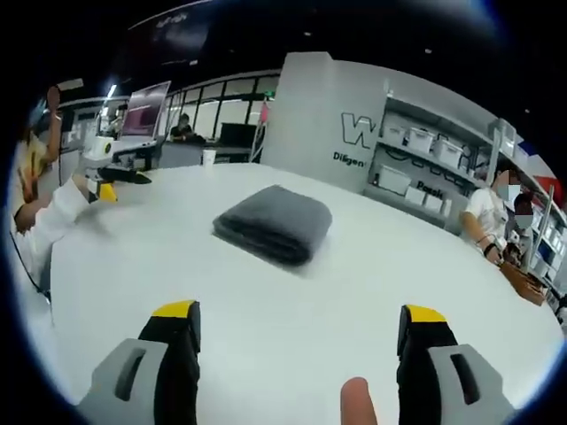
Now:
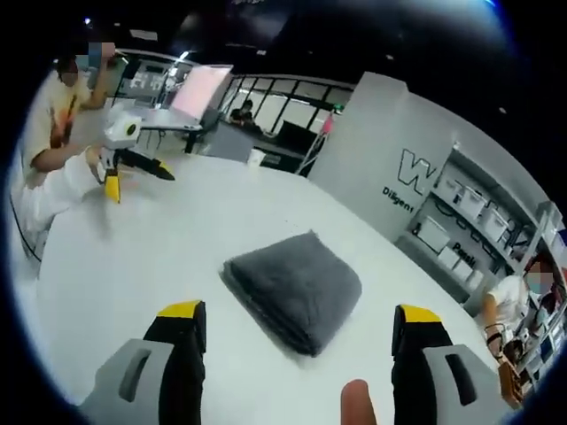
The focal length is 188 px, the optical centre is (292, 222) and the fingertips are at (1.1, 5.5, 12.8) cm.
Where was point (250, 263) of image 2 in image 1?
[234, 210]
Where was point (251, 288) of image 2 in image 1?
[240, 226]
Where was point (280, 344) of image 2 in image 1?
[275, 263]
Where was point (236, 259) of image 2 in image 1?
[223, 214]
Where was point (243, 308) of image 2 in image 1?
[238, 249]
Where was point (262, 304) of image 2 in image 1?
[253, 235]
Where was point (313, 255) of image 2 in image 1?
[282, 196]
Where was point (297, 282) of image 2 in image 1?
[275, 212]
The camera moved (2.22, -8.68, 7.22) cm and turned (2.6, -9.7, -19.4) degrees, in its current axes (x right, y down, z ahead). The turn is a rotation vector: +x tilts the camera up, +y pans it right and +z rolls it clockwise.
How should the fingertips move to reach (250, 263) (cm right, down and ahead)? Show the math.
Same point in image 1: (234, 210)
Lens distortion: small
Without the rotation = (234, 210) rotated by (-2.6, 9.7, 19.4) degrees = (273, 206)
Disparity in y = 206 - 263 = -57 px
Pixels from centre = 206 - 222 = -16 px
Depth = (focal length · move down - pixels from centre · move ahead) / disparity = (188 · (-8.68) - (-16) · 7.22) / (-57) = (-1631.84 - (-115.52)) / (-57) = -1516.32 / (-57) = 26.6 cm
Right of the camera ≈ -6.1 cm
Down from the camera ≈ 6.0 cm
Offset = (right, down, depth) - fingertips = (-6.1, 6.0, 26.6) - (1.1, 5.5, 12.8) = (-7.2, 0.5, 13.8) cm
If I closed now, would that point be between the fingertips? no
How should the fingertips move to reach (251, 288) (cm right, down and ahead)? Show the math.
Same point in image 1: (240, 226)
Lens distortion: too large to triangulate
Depth ≈ 23.7 cm
Right of the camera ≈ -5.6 cm
Down from the camera ≈ 8.9 cm
Offset = (right, down, depth) - fingertips = (-5.6, 8.9, 23.7) - (1.1, 5.5, 12.8) = (-6.7, 3.4, 10.9) cm
If I closed now, would that point be between the fingertips? no
